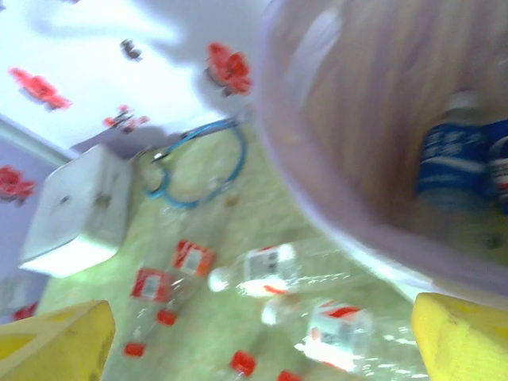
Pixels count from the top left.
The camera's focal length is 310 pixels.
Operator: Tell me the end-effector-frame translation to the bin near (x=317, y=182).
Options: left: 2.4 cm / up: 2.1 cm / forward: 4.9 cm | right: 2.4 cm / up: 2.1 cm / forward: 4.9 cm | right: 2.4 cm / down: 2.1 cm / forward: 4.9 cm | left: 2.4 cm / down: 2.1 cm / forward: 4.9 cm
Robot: right: 2.4 cm / up: 2.1 cm / forward: 4.9 cm
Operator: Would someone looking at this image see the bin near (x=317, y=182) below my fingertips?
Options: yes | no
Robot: no
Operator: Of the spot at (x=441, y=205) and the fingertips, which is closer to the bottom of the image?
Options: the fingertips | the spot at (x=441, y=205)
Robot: the fingertips
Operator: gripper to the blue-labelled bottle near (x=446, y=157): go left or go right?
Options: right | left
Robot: right
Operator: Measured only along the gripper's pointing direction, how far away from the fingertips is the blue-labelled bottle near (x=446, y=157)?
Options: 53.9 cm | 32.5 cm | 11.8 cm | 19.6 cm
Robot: 19.6 cm
